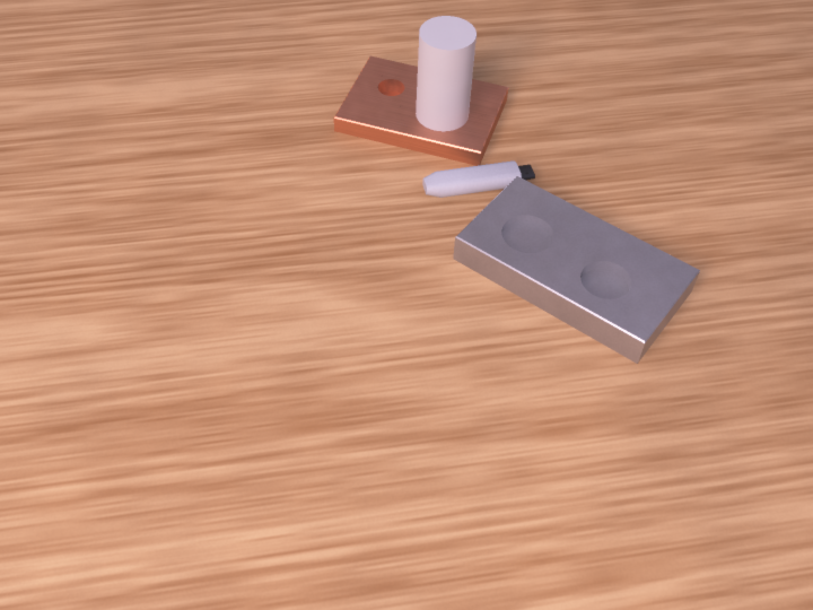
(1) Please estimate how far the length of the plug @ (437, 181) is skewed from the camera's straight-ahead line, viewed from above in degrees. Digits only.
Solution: 75
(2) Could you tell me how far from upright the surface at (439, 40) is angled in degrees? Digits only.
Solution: 90
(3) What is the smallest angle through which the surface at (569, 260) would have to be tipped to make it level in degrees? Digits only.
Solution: 0
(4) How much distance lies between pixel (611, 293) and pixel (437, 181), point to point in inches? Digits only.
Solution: 4
